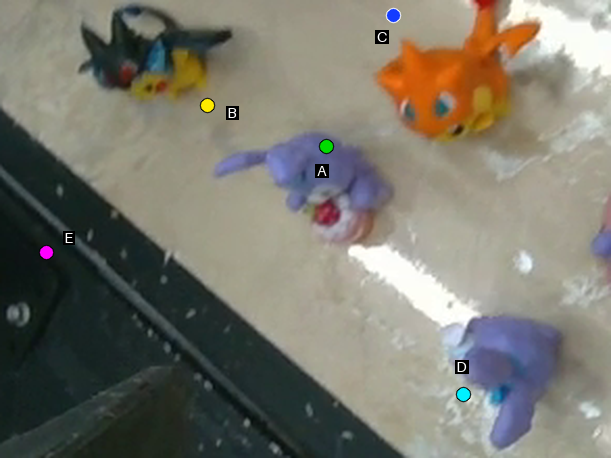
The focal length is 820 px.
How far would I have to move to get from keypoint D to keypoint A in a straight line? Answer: I get 5.1in.
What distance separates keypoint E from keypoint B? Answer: Around 5.5in, point to point.
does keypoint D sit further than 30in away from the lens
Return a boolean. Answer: false
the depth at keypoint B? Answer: Around 18.4in.
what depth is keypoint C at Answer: About 16.1in from the camera.
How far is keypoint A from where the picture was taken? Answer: Approximately 14.4in.
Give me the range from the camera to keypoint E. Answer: Looks like 20.3in.
